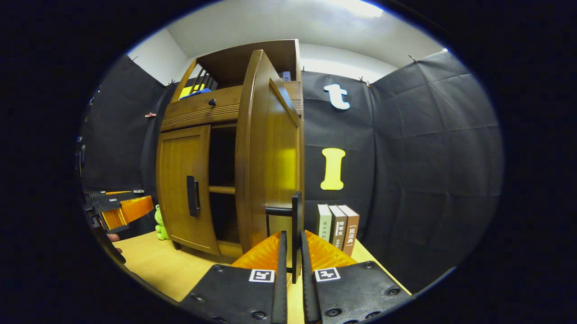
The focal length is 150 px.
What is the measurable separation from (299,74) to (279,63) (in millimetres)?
447

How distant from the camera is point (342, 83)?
3.421 ft

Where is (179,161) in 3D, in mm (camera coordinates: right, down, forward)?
(-383, -17, 396)

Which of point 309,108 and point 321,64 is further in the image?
point 321,64

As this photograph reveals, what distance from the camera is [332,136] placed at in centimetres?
99.2

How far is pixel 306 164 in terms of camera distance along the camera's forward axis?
0.987 m

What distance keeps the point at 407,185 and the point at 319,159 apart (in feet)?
2.118

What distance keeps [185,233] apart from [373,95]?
168.5 centimetres

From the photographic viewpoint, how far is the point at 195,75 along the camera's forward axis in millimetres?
901

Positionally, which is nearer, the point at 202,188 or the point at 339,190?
the point at 202,188

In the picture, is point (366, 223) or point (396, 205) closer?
point (396, 205)

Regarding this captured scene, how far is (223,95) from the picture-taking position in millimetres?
408

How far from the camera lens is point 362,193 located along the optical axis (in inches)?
38.41

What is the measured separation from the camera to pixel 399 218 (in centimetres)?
67.6

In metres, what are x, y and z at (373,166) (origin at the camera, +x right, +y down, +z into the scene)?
(0.657, 0.006, 0.991)

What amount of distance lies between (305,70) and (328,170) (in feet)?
3.588

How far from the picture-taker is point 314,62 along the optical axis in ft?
4.181

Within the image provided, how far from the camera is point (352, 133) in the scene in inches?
39.20

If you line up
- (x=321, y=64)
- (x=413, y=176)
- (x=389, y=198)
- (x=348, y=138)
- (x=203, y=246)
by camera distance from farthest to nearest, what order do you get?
(x=321, y=64), (x=348, y=138), (x=389, y=198), (x=413, y=176), (x=203, y=246)

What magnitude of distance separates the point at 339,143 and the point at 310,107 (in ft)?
1.218

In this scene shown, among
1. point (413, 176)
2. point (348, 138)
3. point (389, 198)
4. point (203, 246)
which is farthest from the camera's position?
point (348, 138)

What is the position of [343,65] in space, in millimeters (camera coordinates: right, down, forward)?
(674, -1413, 1295)

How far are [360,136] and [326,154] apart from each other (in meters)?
0.336
